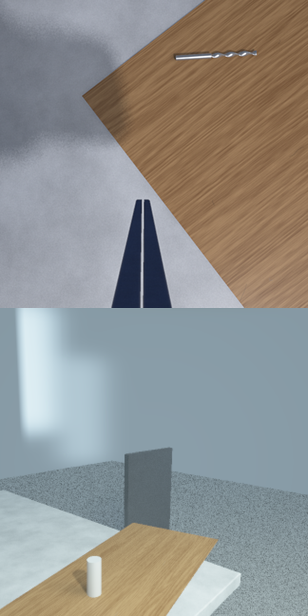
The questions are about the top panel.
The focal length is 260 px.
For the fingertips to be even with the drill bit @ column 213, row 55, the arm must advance 13.2 cm.
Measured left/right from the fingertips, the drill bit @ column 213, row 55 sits 5.4 cm to the right.
